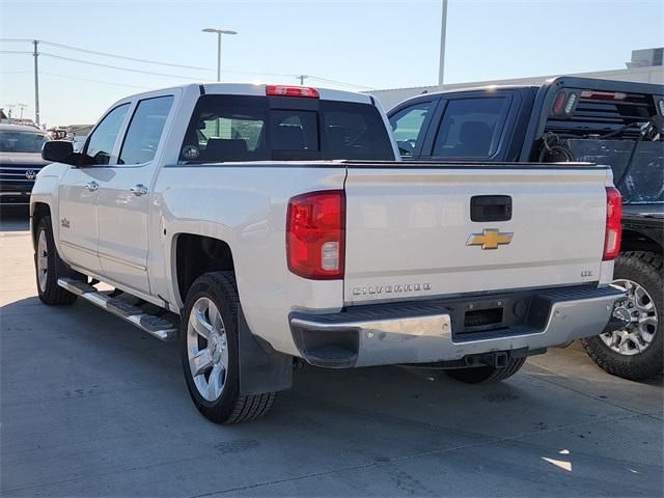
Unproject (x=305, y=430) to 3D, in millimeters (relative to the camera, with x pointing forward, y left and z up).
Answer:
(4207, 157, -1074)

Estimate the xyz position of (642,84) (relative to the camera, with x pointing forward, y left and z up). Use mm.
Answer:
(6430, -2818, 1491)

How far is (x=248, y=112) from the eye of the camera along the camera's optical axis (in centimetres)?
521

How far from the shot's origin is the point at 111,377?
5062 millimetres

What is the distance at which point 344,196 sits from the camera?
3.32m

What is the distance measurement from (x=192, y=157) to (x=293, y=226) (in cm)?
180

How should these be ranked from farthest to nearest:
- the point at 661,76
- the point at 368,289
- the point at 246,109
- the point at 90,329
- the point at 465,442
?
the point at 661,76 > the point at 90,329 > the point at 246,109 > the point at 465,442 > the point at 368,289

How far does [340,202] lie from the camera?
3316 millimetres

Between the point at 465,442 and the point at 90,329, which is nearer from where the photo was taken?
the point at 465,442

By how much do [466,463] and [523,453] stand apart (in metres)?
0.38

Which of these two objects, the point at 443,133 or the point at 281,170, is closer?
the point at 281,170

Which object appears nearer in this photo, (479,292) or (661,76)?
(479,292)

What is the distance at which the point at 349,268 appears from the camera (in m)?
3.37

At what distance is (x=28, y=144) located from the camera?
15.0 metres

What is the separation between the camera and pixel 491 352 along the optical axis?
12.3ft

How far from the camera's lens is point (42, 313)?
22.5 feet

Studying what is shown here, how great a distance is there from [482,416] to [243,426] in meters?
1.51

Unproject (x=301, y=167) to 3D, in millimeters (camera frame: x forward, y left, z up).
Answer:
(3400, 147, 391)

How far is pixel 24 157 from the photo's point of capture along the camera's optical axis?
14195mm

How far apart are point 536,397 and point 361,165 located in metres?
2.43

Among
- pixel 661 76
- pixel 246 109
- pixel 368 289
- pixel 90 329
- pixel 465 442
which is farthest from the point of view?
pixel 661 76

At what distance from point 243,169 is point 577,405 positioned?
2.75 metres

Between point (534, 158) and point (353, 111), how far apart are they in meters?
1.53
